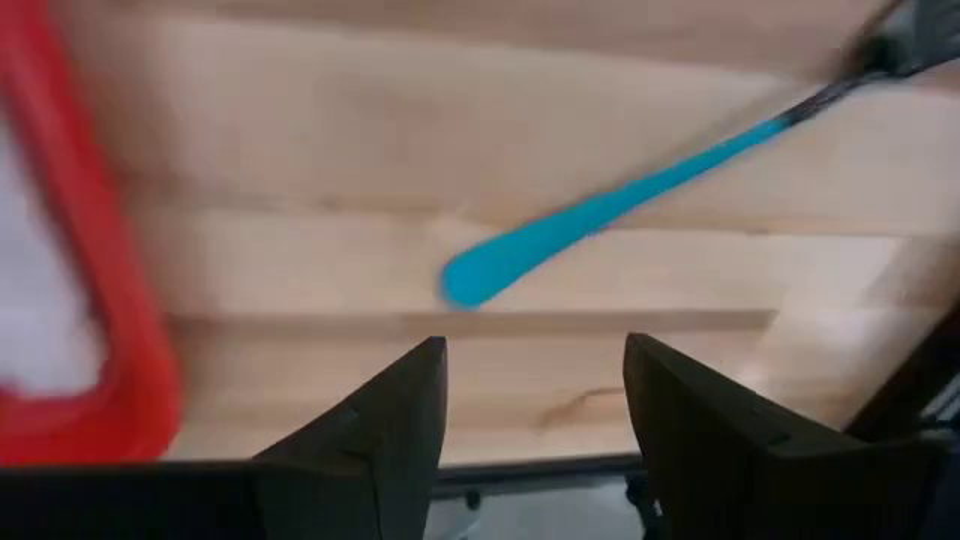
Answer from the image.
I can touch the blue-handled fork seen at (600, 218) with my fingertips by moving 0.025 m to the right, 0.016 m up and 0.057 m forward.
